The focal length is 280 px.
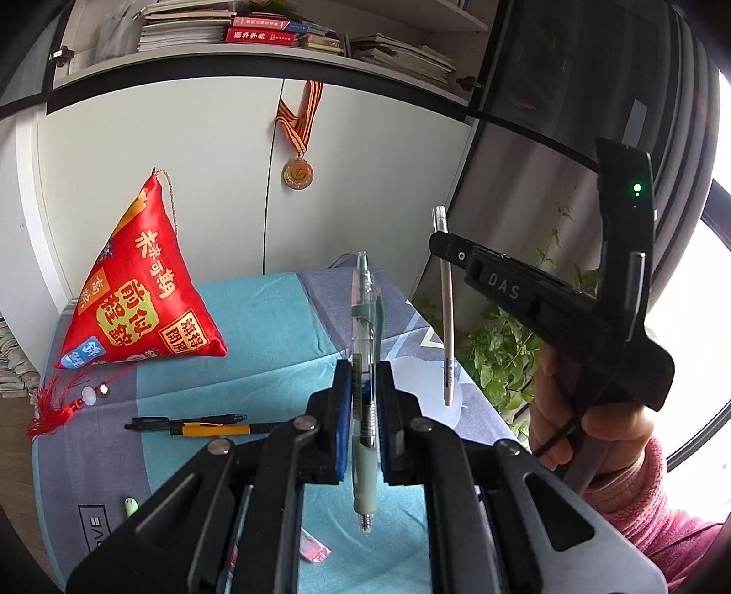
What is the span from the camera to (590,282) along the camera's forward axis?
0.522 m

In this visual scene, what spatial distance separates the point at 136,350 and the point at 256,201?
40.9 centimetres

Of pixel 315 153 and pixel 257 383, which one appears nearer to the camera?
pixel 257 383

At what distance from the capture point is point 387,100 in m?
0.505

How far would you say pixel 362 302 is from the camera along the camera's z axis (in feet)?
0.428

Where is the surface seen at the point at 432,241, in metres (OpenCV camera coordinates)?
(0.048, -0.042, 0.199)

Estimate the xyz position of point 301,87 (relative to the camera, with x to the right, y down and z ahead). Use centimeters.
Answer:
(-12.4, -39.9, 41.1)

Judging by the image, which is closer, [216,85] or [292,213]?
[216,85]

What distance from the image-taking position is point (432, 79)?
607mm

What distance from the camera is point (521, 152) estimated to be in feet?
2.016

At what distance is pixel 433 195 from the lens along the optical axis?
757mm

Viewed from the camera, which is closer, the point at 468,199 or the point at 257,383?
the point at 257,383

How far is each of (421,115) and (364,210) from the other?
284 mm

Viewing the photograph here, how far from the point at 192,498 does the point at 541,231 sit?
0.803 m

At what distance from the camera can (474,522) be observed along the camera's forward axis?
42mm

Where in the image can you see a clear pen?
(364,366)

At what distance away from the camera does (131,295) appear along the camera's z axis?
0.625ft

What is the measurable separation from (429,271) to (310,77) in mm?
776
